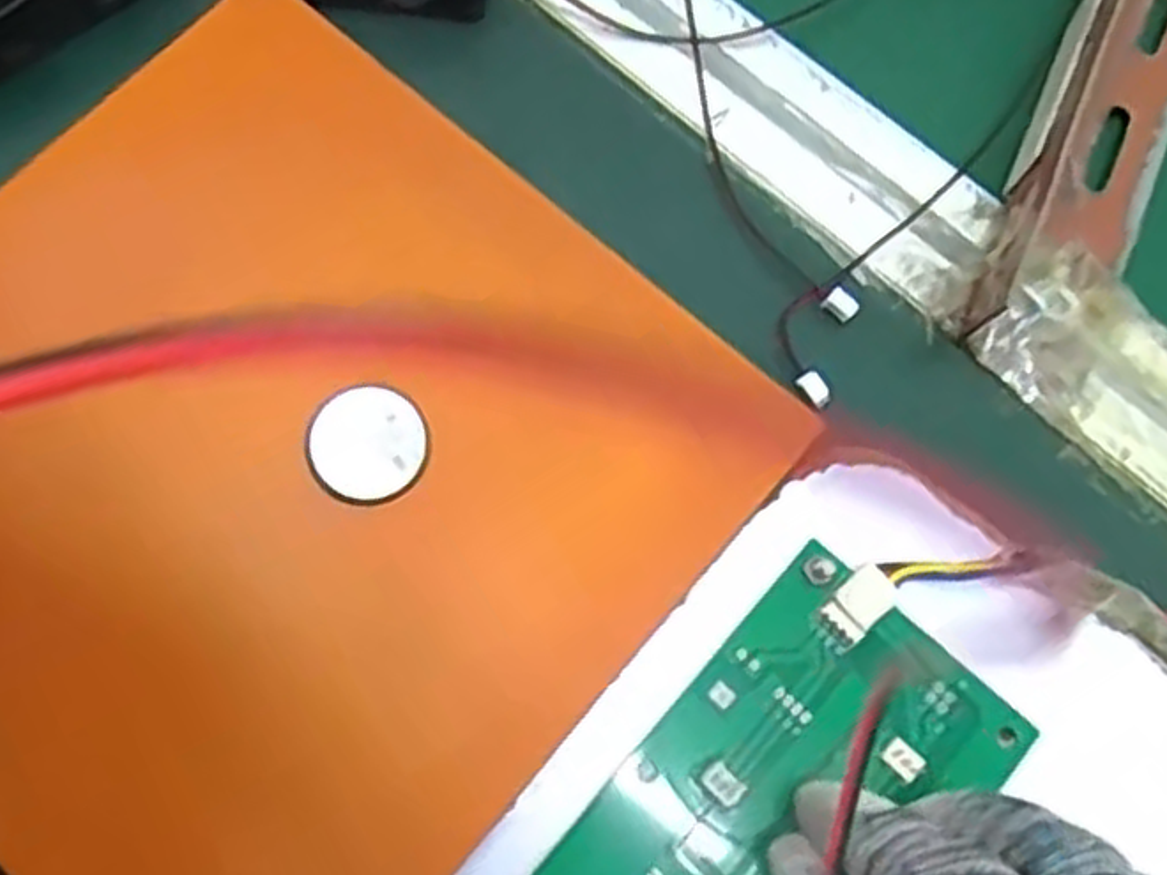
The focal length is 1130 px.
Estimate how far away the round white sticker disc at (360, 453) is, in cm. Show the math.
Opposite edges: (305, 445), (429, 445)
Actual size: about 3.0 cm
Size in pixels = 429 - 305 = 124 px
Distance = focal length * actual size / size in pixels = 1130 * 3.0 / 124 = 27.3 cm
